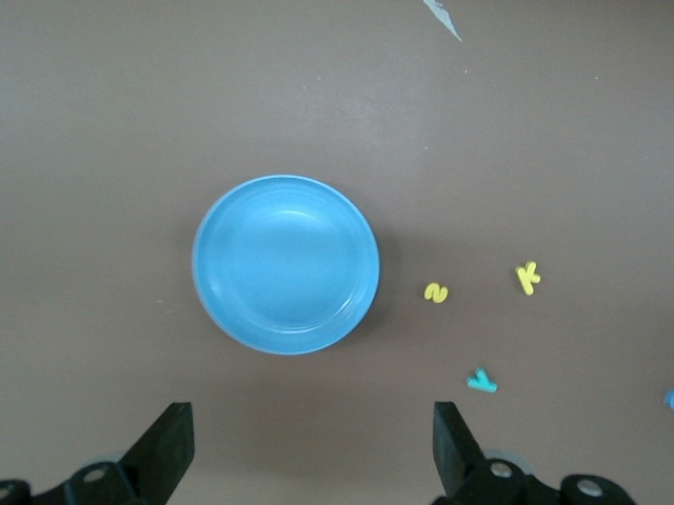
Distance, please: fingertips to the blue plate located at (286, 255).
approx 30 cm

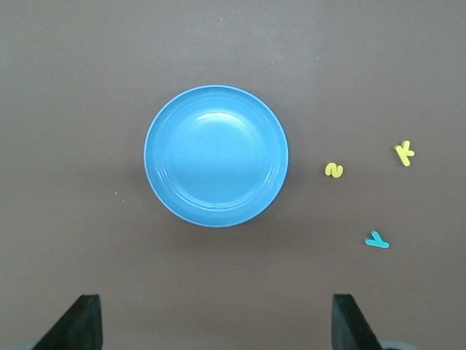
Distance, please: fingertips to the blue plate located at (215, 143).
approx 40 cm

